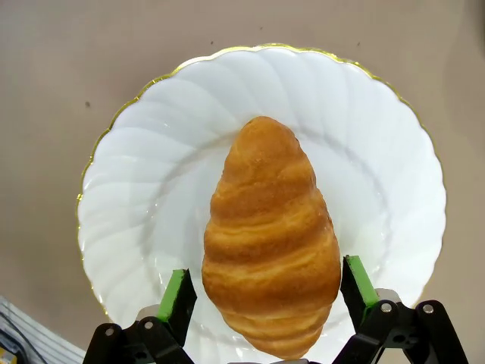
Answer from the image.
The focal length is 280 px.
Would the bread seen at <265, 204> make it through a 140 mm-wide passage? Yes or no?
yes
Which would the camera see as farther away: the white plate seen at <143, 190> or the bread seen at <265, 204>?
That would be the white plate.
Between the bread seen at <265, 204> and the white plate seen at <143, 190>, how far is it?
Somewhere around 6.4 cm.
